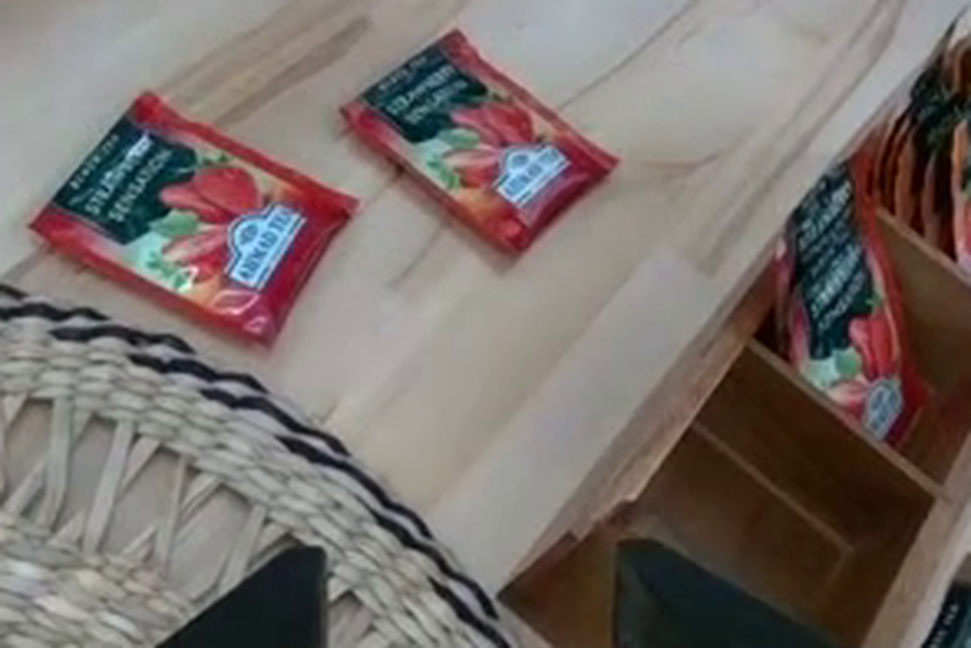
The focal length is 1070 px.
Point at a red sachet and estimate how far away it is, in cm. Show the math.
Pixel: (186, 216)
Edge pixels: (85, 162), (308, 277)
Size in pixels = sqrt((308 - 85)**2 + (277 - 162)**2) = 251 px
Actual size ~ 7.3 cm
Distance from the camera = focal length * actual size / size in pixels = 1070 * 7.3 / 251 = 31.1 cm
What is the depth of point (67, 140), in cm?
31.8
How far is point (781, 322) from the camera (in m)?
0.285
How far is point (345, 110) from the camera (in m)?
0.348
